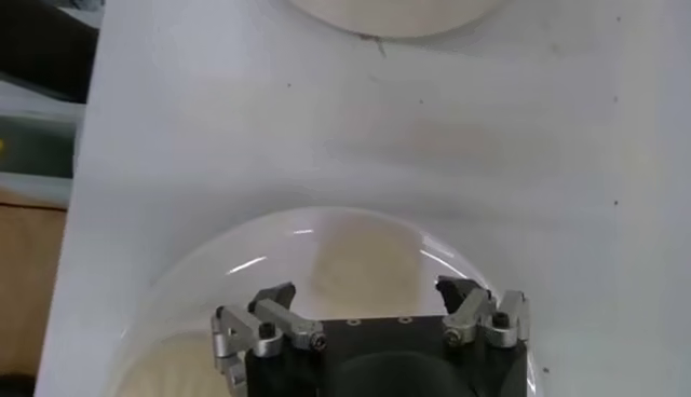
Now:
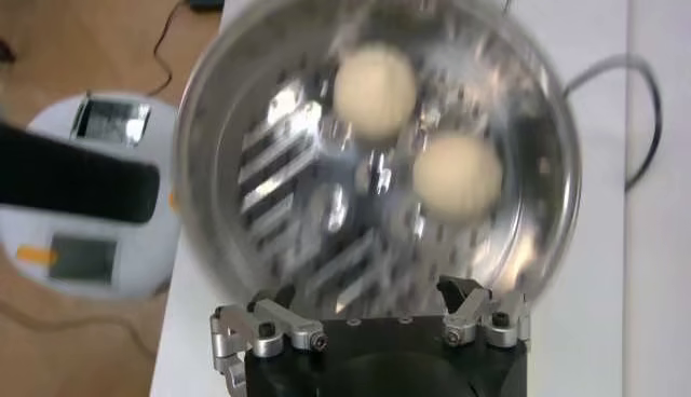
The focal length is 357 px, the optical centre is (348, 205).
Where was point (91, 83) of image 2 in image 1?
out of view
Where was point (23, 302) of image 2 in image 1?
out of view
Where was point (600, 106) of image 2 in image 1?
out of view
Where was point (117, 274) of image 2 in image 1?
[80, 165]
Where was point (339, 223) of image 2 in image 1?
out of view
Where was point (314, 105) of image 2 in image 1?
out of view
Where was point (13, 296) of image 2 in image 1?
out of view
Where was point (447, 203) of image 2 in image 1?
out of view
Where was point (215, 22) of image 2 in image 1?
out of view
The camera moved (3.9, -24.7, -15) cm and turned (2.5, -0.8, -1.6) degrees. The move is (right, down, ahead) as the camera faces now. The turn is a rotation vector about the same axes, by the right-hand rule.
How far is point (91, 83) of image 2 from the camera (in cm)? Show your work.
Match in image 1: out of view, so can't triangulate
Estimated depth ≈ 123.2 cm
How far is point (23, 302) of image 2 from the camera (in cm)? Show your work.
Match in image 1: out of view, so can't triangulate
Estimated depth ≈ 110.6 cm
